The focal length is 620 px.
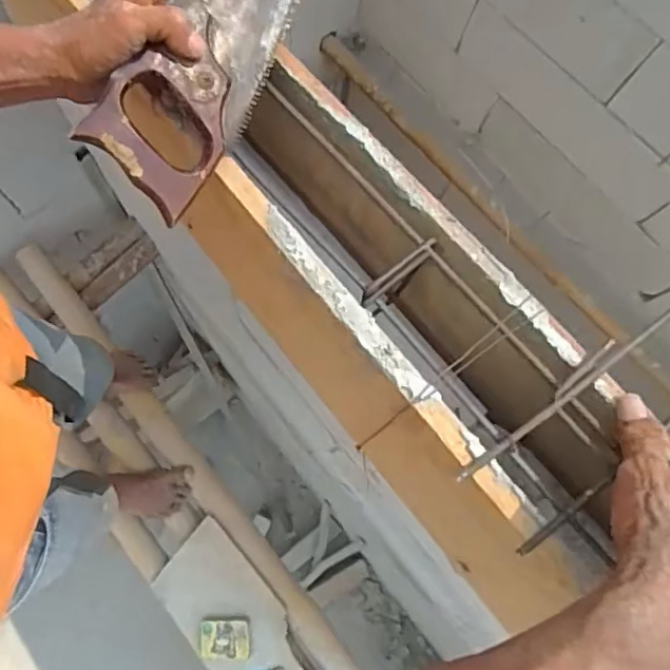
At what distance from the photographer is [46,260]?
141.5 cm

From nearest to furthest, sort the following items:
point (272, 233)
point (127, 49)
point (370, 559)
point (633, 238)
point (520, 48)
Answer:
1. point (127, 49)
2. point (272, 233)
3. point (520, 48)
4. point (633, 238)
5. point (370, 559)

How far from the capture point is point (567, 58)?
1340 millimetres

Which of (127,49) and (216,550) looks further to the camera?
(216,550)

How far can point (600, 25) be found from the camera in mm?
1222

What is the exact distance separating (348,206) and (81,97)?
22.6 centimetres

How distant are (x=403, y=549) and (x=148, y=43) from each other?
2.58 meters

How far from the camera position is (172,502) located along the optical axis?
127.8 cm

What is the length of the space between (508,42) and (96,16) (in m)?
1.26

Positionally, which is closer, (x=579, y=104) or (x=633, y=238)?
(x=579, y=104)

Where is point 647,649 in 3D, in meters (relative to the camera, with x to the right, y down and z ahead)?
(0.131, 0.133, 0.300)

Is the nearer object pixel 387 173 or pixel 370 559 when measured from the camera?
pixel 387 173

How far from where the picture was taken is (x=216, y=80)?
1.352 ft

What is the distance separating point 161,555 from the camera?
1281 millimetres

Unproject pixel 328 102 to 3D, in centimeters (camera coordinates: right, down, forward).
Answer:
(-0.6, -17.8, 45.8)

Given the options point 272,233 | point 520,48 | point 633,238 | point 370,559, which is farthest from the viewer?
point 370,559

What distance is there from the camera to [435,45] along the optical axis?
1.61 m

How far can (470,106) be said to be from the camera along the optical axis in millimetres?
1686

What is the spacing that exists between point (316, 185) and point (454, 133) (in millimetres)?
1396

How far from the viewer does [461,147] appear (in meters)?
1.81

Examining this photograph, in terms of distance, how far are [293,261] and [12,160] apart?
3.413 feet

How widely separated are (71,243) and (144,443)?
66.7 centimetres

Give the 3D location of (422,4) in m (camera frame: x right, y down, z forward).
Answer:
(0.218, -0.847, 1.532)
